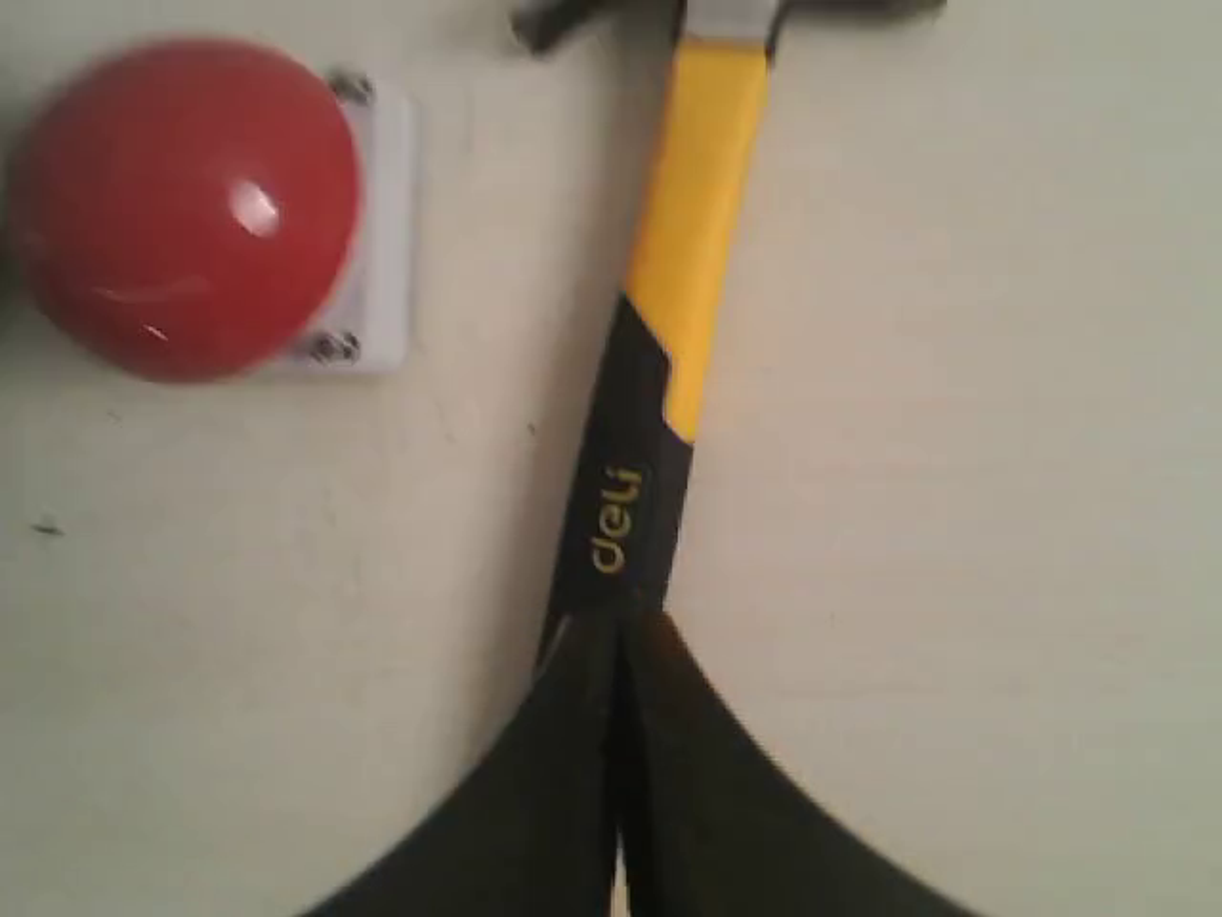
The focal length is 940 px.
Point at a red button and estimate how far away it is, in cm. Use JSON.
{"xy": [186, 209], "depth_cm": 22.7}
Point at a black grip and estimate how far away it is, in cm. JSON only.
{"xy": [623, 518], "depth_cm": 24.4}
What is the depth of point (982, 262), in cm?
25.3
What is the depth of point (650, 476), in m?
0.24
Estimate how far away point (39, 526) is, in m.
0.31
